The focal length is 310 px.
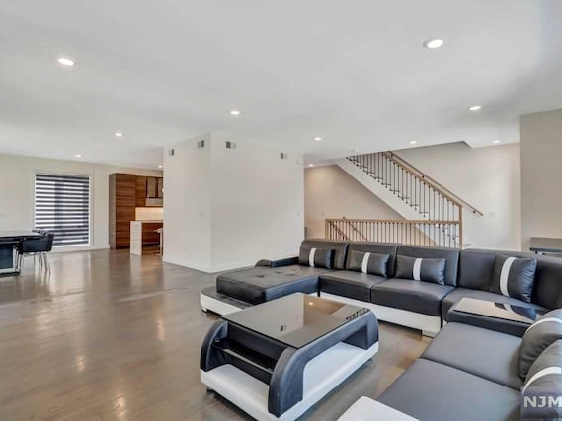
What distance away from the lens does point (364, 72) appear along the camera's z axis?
11.4ft

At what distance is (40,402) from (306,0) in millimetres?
3359

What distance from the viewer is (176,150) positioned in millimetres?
7082

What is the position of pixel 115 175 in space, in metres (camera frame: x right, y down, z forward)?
(-5.32, -1.14, 9.76)

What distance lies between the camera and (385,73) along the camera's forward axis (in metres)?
3.51

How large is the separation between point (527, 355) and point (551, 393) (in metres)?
0.60

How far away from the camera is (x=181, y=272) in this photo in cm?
617

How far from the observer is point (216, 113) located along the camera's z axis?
488 cm

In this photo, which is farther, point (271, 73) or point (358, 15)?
point (271, 73)

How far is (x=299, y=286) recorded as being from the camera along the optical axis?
3661 mm

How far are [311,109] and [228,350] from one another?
376 centimetres

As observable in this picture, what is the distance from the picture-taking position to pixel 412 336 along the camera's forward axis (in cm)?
308

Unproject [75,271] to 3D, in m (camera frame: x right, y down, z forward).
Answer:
(-4.26, 1.27, 6.31)

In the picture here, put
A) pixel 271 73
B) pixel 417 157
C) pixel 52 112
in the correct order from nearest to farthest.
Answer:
pixel 271 73, pixel 52 112, pixel 417 157

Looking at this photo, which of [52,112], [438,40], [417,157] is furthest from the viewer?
[417,157]

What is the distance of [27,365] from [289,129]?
16.5 ft

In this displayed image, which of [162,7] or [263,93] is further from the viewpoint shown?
[263,93]

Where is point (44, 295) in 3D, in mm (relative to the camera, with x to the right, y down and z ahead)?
(-3541, 1274, 4557)

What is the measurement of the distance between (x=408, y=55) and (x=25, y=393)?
429 centimetres

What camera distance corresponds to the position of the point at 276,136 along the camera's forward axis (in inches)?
256

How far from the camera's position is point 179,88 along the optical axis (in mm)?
3837

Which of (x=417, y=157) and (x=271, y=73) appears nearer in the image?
(x=271, y=73)

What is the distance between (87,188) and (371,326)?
1017cm
